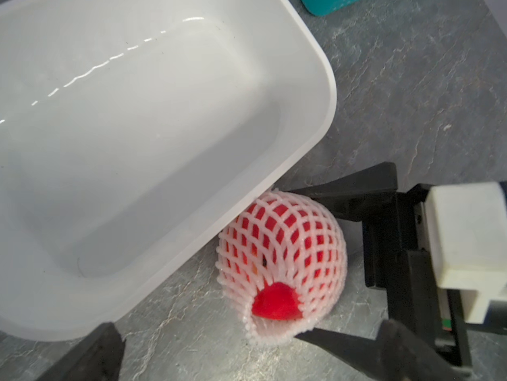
| claw alignment to the white tray at (75,130) | Left 5.0 in; up 1.1 in |
| depth to the white tray at (75,130) | 8.0 in |
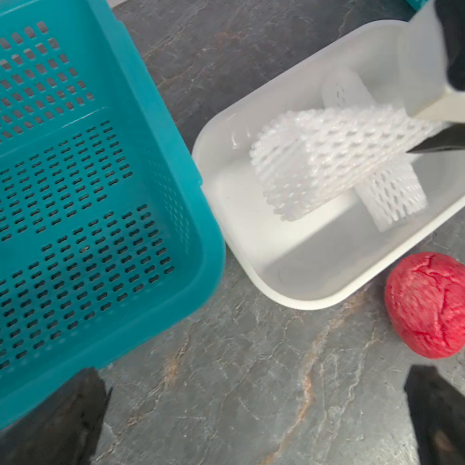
| claw alignment to the basket at (5,115) | Left 8.8 in; up 1.2 in |
| depth to the basket at (5,115) | 11.3 in |
